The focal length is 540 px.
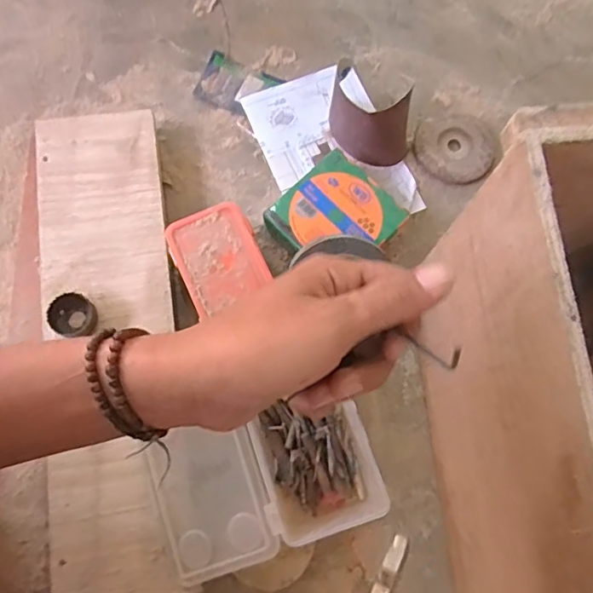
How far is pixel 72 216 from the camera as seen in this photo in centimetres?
57.8

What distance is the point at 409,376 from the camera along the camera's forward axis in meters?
0.58

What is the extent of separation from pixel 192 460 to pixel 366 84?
19.13 inches

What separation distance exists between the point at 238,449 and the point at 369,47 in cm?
50.4

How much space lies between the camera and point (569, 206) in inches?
16.50

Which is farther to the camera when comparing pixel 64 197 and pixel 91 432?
pixel 64 197

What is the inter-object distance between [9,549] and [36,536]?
2.8cm

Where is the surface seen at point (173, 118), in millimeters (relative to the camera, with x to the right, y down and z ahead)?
(-148, -215, 655)

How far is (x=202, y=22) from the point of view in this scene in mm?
683

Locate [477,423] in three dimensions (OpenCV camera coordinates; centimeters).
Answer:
(14.4, 10.1, 43.1)

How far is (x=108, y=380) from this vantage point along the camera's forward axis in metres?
0.24

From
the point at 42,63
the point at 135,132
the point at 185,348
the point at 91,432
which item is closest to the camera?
the point at 185,348

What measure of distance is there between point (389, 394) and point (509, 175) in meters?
0.30

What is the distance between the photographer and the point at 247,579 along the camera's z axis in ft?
1.68

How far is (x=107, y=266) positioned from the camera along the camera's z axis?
1.835ft

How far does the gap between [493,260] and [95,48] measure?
57.3 centimetres

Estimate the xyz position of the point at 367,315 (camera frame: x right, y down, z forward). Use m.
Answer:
(0.030, 0.008, 0.230)

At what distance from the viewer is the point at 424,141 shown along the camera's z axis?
2.117 feet

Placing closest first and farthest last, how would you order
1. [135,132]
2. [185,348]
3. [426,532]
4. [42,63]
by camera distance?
1. [185,348]
2. [426,532]
3. [135,132]
4. [42,63]

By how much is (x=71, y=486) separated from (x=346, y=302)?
0.40 m

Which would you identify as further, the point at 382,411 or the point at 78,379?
the point at 382,411

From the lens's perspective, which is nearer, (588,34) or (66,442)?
(66,442)

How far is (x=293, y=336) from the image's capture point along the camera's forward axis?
0.728 ft
